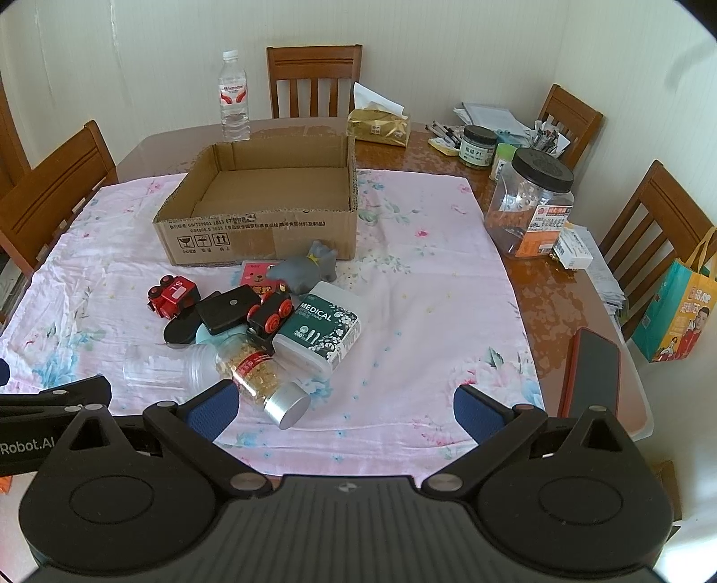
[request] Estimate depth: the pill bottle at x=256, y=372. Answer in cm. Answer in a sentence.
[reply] It's about 27.1 centimeters away.
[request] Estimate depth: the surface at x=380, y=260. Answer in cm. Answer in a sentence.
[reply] It's about 42.0 centimeters away.
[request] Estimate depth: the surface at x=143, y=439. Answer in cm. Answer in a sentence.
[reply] It's about 7.6 centimeters away.
